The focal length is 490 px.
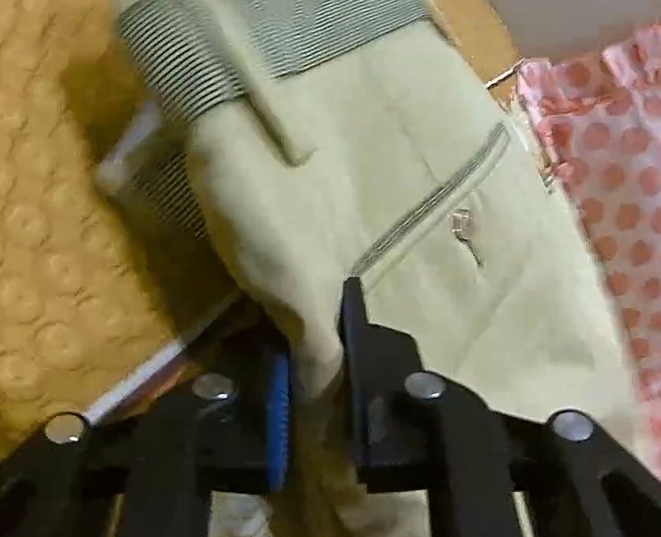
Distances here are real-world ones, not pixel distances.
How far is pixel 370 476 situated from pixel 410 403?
14 millimetres

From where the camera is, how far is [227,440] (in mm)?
74

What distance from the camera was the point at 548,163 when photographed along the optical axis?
0.426 meters

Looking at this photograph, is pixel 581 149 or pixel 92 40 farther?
pixel 581 149

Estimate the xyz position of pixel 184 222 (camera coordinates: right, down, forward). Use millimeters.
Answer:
(-34, -10, 110)

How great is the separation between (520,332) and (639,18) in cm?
48.9

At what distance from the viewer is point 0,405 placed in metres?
0.077

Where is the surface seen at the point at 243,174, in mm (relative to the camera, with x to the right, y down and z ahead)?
(-18, -19, 96)

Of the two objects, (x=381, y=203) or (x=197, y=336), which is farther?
(x=381, y=203)

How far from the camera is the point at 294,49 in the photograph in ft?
0.403

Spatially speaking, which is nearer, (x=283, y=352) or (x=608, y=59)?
(x=283, y=352)

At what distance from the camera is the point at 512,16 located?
0.509m

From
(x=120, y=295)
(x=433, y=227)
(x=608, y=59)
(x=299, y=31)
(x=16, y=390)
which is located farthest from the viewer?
(x=608, y=59)

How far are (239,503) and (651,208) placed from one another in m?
0.472

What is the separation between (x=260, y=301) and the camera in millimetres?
102

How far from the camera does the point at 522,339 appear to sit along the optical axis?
19.2 cm

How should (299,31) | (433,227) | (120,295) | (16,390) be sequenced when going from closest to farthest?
1. (16,390)
2. (120,295)
3. (299,31)
4. (433,227)

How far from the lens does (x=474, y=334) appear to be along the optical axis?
169 mm

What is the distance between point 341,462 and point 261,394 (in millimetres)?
33

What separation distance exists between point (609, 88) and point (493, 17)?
153 mm

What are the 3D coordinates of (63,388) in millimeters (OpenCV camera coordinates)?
(-54, 27, 88)

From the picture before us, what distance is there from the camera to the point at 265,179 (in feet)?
0.329
